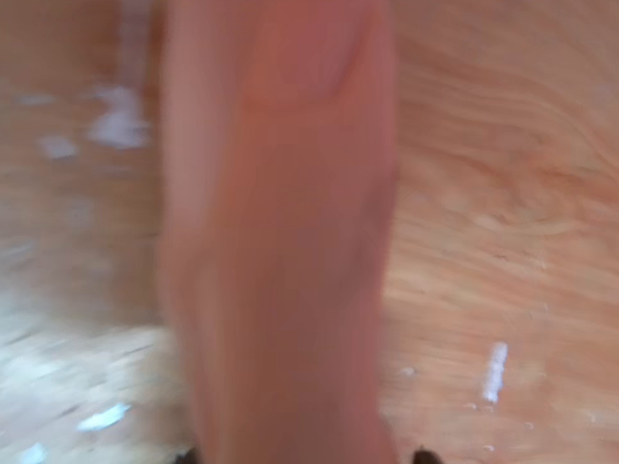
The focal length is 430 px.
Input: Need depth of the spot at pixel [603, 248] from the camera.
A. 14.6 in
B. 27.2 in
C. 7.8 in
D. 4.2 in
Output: C
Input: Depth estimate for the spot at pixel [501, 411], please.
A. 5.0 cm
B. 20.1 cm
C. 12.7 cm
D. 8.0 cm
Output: B
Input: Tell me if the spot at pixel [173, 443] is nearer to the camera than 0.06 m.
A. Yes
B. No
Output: B
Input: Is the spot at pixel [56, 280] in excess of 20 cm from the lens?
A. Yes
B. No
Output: B
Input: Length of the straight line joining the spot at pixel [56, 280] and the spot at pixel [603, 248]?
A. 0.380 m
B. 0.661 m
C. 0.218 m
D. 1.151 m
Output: C
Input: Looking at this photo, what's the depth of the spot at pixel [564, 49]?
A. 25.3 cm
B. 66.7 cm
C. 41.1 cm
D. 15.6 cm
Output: D
